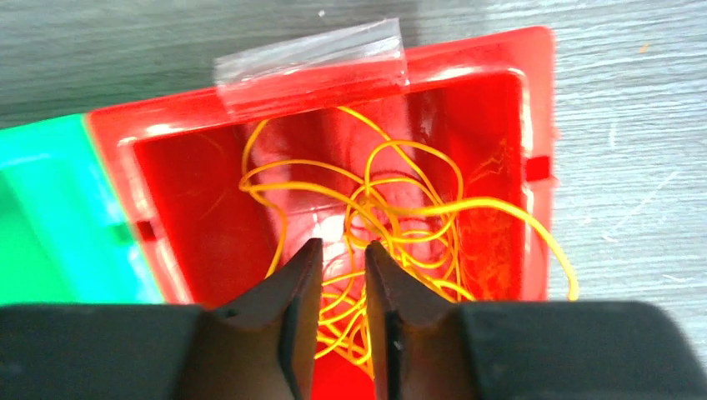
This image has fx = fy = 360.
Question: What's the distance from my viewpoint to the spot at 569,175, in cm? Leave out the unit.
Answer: 17.6

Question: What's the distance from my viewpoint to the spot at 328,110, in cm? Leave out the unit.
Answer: 16.4

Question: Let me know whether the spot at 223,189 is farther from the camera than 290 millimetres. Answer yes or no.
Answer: No.

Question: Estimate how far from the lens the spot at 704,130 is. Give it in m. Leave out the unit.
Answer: 0.167

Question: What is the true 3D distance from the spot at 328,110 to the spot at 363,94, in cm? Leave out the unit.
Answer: 7.8

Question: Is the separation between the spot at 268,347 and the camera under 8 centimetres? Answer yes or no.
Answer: Yes.

